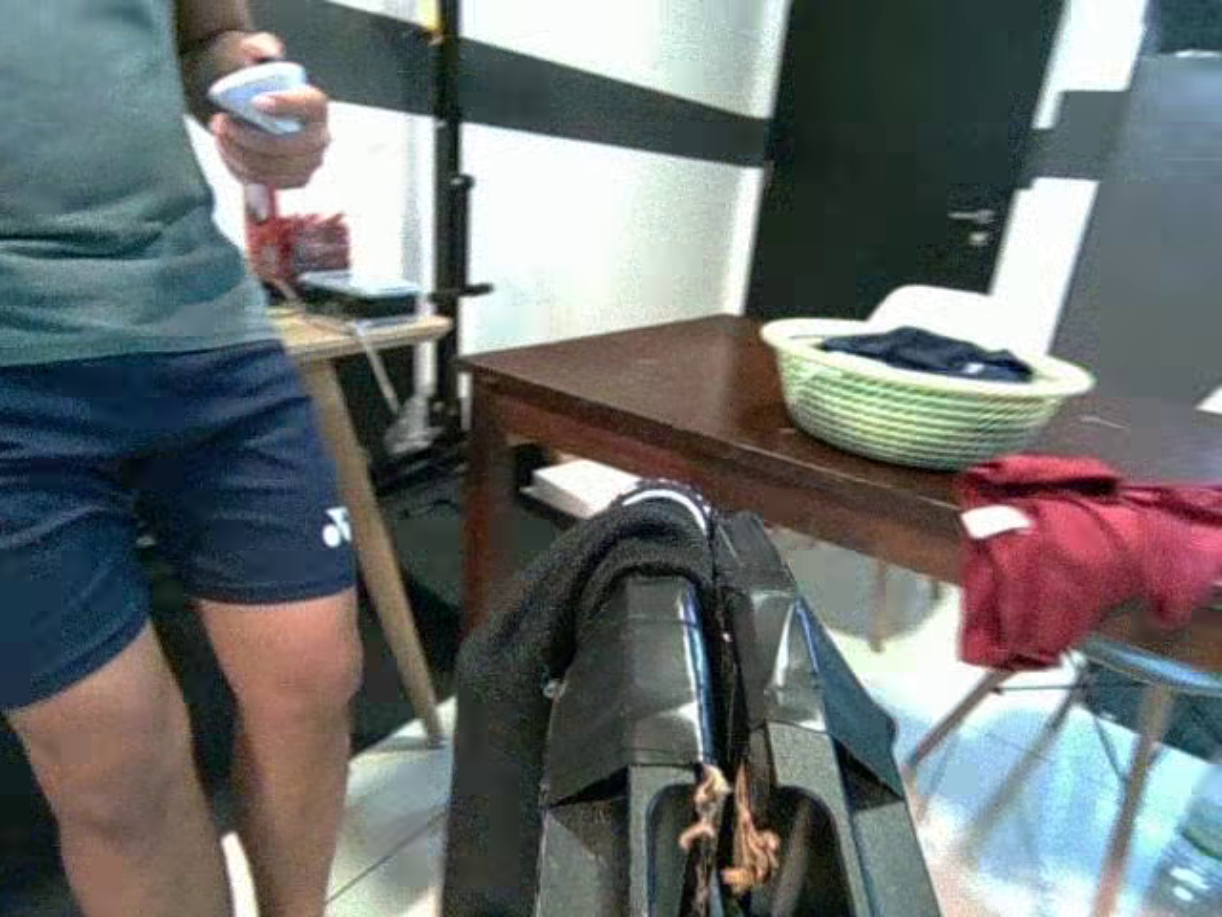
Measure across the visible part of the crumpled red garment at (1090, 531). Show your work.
Real span ≈ 13.0 cm
Edge pixels: (1090, 457), (1090, 633)
Apparent span = 633 - 457 = 176 px
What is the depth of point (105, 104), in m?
0.509
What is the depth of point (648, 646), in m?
0.073
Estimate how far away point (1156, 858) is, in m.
1.060
